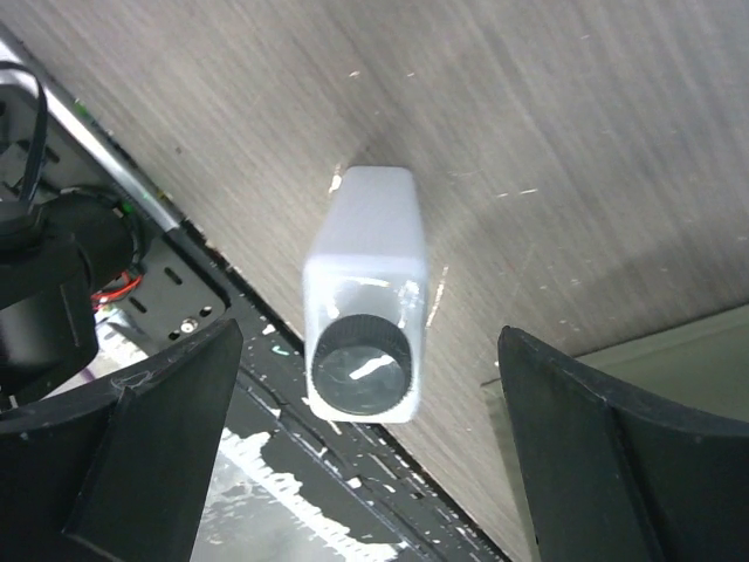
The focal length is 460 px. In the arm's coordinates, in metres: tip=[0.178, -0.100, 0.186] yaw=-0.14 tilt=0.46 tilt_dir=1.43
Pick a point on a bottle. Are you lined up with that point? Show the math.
Bottle: pixel (365, 265)
Spot straight below the gripper: (367, 335)
Offset right in the image: about -0.002 m
Offset up in the image: about 0.018 m
Image right, in the arm's axes = (cos(yaw), sin(yaw)) = (cos(-0.14), sin(-0.14)) = (0.990, -0.140)
Image up, in the arm's axes = (-sin(yaw), cos(yaw)) = (0.140, 0.990)
Move = offset right * image right + offset up * image up = -0.002 * (0.990, -0.140) + 0.018 * (0.140, 0.990) = (0.001, 0.018) m
Target = tip + move = (0.178, -0.100) + (0.001, 0.018) = (0.179, -0.082) m
Distance to move = sqrt(0.001^2 + 0.018^2) = 0.018 m
Lined up (within 0.02 m)? 0.018 < 0.02, so yes
